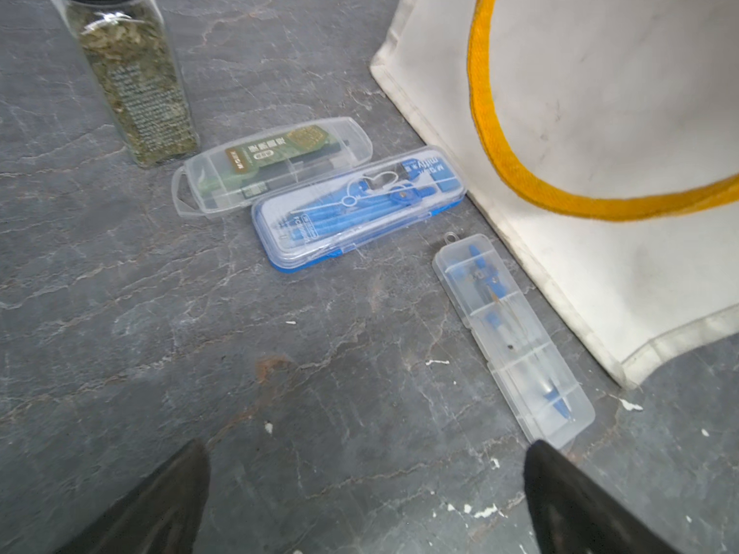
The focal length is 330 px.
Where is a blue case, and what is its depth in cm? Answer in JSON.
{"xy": [334, 212], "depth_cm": 21.4}
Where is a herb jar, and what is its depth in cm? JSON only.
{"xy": [103, 1], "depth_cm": 14.1}
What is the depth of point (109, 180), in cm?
20.7
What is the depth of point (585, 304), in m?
0.236
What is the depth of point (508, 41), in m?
0.234
